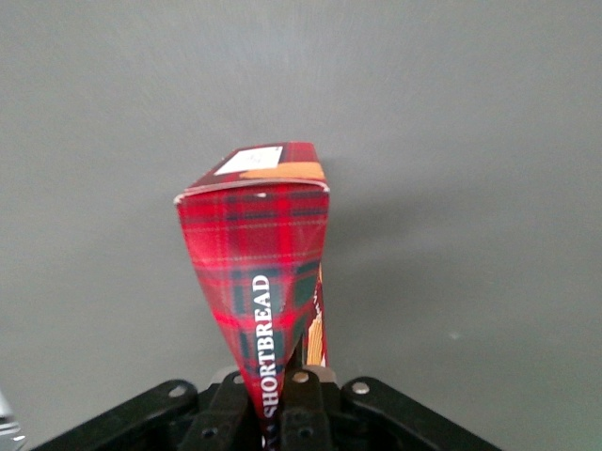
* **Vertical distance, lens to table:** 26.7 cm
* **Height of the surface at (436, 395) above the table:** 0.0 cm
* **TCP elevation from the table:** 12.6 cm
